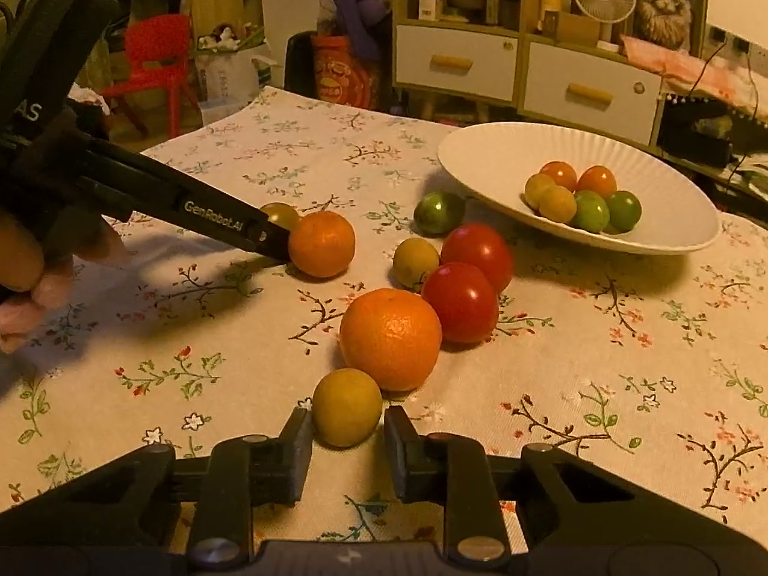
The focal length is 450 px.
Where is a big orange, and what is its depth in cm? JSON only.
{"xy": [389, 338], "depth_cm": 16.6}
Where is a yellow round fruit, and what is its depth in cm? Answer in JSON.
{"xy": [345, 404], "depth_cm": 14.6}
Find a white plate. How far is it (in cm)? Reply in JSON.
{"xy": [493, 159], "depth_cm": 32.0}
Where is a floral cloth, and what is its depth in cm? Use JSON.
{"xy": [687, 374], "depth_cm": 17.4}
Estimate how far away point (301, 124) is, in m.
0.466
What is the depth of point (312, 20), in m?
1.502
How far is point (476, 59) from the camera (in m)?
1.037
